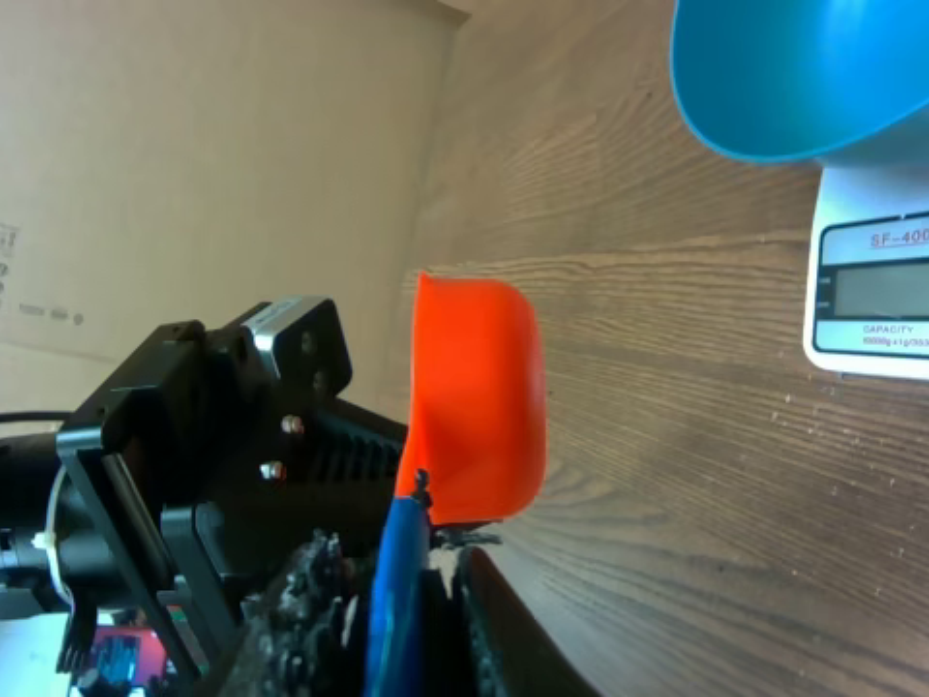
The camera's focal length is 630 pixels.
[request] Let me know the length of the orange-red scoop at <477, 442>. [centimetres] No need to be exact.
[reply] 6 cm
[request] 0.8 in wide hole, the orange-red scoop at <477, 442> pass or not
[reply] no
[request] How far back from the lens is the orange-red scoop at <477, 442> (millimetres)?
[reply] 145 mm
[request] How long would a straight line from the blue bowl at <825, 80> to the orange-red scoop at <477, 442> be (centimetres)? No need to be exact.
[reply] 24 cm
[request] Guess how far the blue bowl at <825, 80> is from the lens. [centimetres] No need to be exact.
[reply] 26 cm
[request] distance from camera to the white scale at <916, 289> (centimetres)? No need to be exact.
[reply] 24 cm
